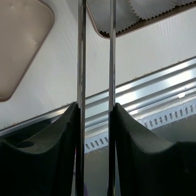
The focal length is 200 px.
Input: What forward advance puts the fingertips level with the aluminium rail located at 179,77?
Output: Close to 6.2 inches.
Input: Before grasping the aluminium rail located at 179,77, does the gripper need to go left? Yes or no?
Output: no
